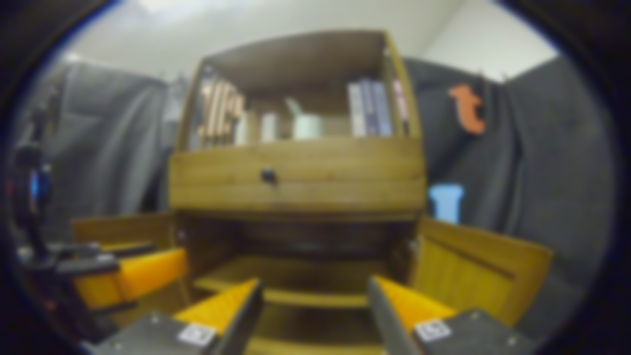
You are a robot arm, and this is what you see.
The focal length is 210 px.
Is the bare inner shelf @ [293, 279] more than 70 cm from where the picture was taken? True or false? False
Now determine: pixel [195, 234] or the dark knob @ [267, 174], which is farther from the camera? Pixel [195, 234]
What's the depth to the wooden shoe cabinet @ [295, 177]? About 33.9 cm
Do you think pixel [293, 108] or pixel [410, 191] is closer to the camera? Pixel [410, 191]
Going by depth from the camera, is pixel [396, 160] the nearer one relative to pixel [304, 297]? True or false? True
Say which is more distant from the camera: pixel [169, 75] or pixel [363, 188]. Pixel [169, 75]
